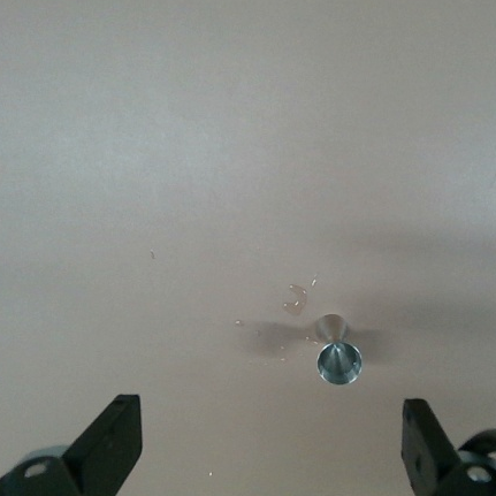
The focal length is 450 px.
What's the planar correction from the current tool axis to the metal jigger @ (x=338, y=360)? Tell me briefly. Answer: Move the gripper 2 inches right and 3 inches down.
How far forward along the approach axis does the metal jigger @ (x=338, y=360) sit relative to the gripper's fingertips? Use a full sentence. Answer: Only counting the approach direction, the metal jigger @ (x=338, y=360) is forward of the fingertip plane by 12 inches.
